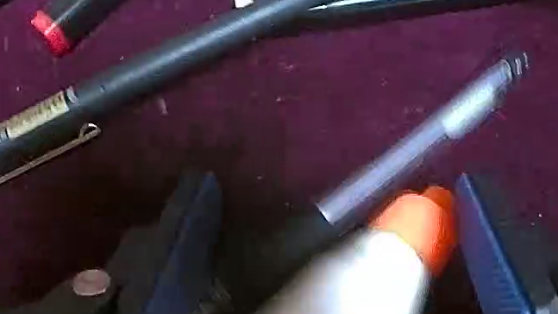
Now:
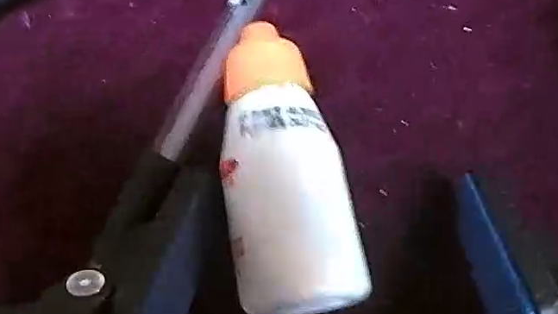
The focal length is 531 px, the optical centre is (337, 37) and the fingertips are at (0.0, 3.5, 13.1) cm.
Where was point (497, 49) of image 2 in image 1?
out of view
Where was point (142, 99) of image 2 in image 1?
[286, 190]
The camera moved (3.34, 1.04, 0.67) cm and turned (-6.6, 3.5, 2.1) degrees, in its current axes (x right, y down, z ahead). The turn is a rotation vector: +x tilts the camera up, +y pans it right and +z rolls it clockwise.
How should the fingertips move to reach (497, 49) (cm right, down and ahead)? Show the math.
Match in image 1: out of view, so can't triangulate
Estimated depth ≈ 15.9 cm
Right of the camera = (x - centre x) * depth / focal length = (497 - 337) * 15.9 / 531 = 4.8 cm
Down from the camera = (y - centre y) * depth / focal length = (49 - 37) * 15.9 / 531 = 0.4 cm
From the fingertips = (right, down, depth) - fingertips = (4.8, 0.4, 15.9) - (0.0, 3.5, 13.1) = (4.8, -3.1, 2.8) cm
Would the fingertips close on that exact spot? no
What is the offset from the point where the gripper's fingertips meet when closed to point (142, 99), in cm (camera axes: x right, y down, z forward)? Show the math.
Match in image 1: (286, 190)
Lens distortion: too large to triangulate
Estimated depth ≈ 13.5 cm
Right of the camera ≈ -5.2 cm
Down from the camera ≈ 1.7 cm
From the fingertips = (right, down, depth) - fingertips = (-5.2, 1.7, 13.5) - (0.0, 3.5, 13.1) = (-5.2, -1.8, 0.4) cm
Would the fingertips close on that exact spot? no
